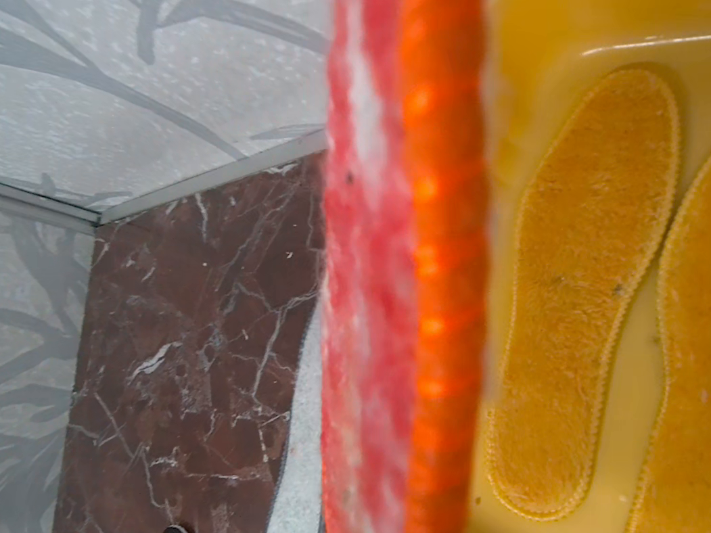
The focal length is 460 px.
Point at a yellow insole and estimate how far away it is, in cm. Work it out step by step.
Pixel: (600, 194)
Edge pixels: (514, 271), (628, 305)
Apparent size = sqrt((628 - 514)**2 + (305 - 271)**2) = 119 px
Physical size ~ 6.3 cm
Distance = focal length * physical size / apparent size = 460 * 6.3 / 119 = 24.4 cm
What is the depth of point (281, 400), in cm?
39.9
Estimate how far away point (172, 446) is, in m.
0.49
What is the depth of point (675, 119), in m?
0.24
